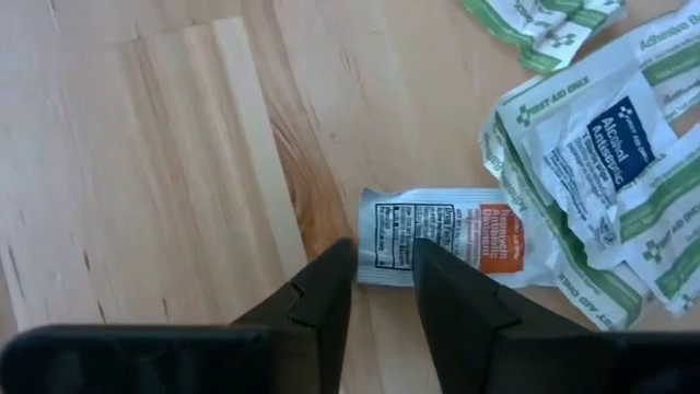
[request] the fingertips are the origin. camera axes are x right, y down, z forward. where is the blue label, in centimeters?
[reply] (5.3, -3.6, -2.6)
